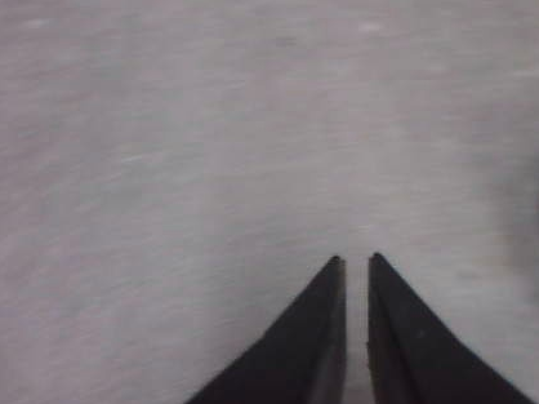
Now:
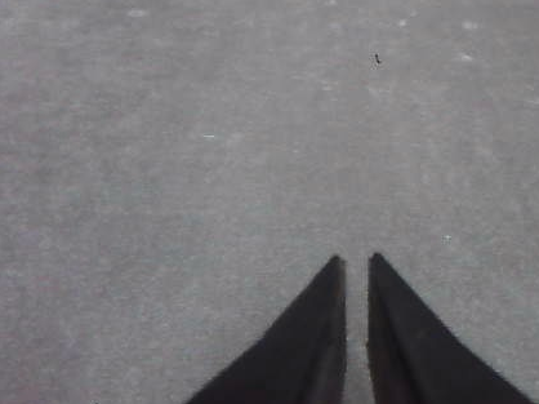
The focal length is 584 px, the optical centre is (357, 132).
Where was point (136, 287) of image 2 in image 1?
[92, 331]
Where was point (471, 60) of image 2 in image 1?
[375, 29]
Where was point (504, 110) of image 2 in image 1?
[409, 82]
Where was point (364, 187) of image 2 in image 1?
[287, 190]
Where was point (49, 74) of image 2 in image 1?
out of view
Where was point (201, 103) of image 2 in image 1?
[120, 123]
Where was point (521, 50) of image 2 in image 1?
[422, 10]
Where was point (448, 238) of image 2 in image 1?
[365, 229]
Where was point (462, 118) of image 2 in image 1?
[371, 98]
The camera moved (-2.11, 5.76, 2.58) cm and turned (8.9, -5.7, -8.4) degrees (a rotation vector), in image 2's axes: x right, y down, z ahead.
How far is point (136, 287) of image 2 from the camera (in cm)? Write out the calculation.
Same point in image 1: (92, 331)
Lens distortion: small
Corrected for the turn = (92, 331) rotated by (-8.9, 5.7, 8.4) degrees = (112, 389)
Parallax in y = 389 − 287 = 102 px
Pixels from centre = 389 − 132 = 257 px
Depth = (focal length × move down − pixels from centre × move ahead) / parallax = (584 × 5.76 − 257 × 2.58) / 102 = (3363.84 − 663.06) / 102 = 2700.78 / 102 = 26.5 cm
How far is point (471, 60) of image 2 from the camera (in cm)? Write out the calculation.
Same point in image 1: (375, 29)
Lens distortion: small
Corrected for the turn = (375, 29) rotated by (-8.9, 5.7, 8.4) degrees = (441, 128)
Parallax in y = 128 − 60 = 68 px
Pixels from centre = 128 − 132 = -4 px
Depth = (focal length × move down − pixels from centre × move ahead) / parallax = (584 × 5.76 − (-4) × 2.58) / 68 = (3363.84 − (-10.32)) / 68 = 3374.16 / 68 = 49.6 cm
